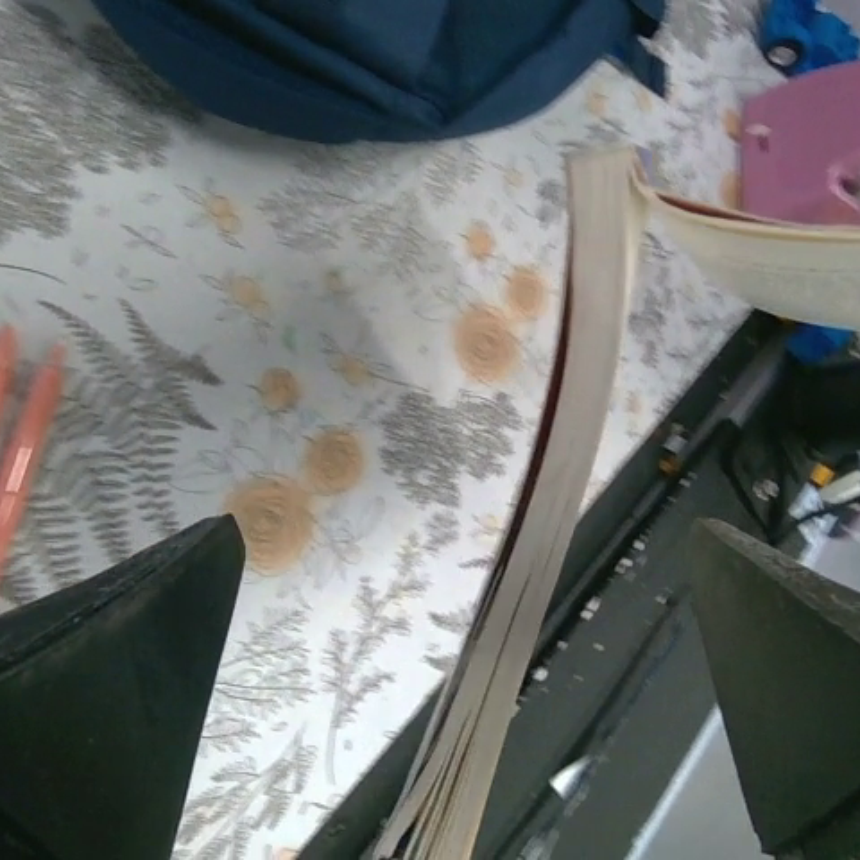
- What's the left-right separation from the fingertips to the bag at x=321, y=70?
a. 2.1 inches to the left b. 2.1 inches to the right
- a.
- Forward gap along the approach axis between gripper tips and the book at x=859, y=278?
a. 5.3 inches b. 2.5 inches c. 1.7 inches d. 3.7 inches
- b.
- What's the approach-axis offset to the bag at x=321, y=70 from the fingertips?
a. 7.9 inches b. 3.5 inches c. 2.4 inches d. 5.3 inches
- a.
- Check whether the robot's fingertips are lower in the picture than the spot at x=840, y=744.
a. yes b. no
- b.
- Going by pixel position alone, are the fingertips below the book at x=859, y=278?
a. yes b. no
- a.
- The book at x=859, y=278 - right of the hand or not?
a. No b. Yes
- b.
